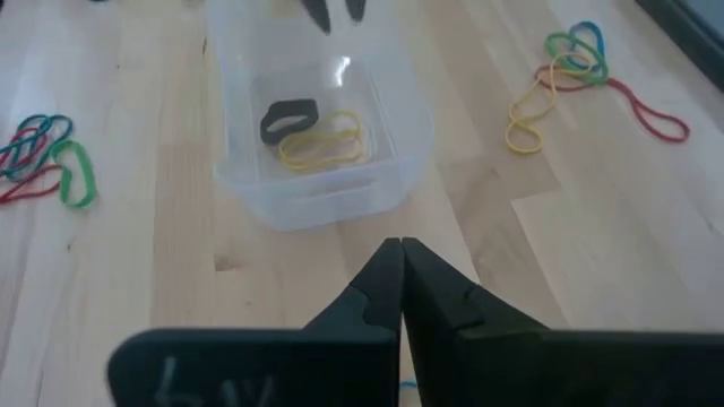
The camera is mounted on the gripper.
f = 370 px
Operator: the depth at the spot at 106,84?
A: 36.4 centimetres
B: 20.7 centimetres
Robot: A
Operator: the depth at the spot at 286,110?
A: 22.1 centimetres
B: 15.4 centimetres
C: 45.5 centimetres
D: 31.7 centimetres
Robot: D
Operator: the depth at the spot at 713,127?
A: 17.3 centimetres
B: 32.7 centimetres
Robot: B
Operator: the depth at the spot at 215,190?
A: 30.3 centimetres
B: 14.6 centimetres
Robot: A
